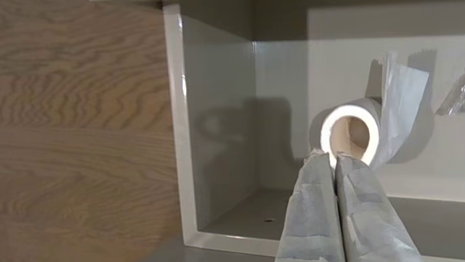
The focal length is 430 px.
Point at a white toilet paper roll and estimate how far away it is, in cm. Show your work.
Position in the image: (350, 123)
Edge pixels: (320, 132), (379, 132)
Size in the image = 379 - 320 = 59 px
True size ≈ 5.2 cm
Depth = focal length * true size / size in the image = 430 * 5.2 / 59 = 37.9 cm
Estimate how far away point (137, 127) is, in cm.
102.7
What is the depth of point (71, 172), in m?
1.119
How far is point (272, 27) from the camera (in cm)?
47.9
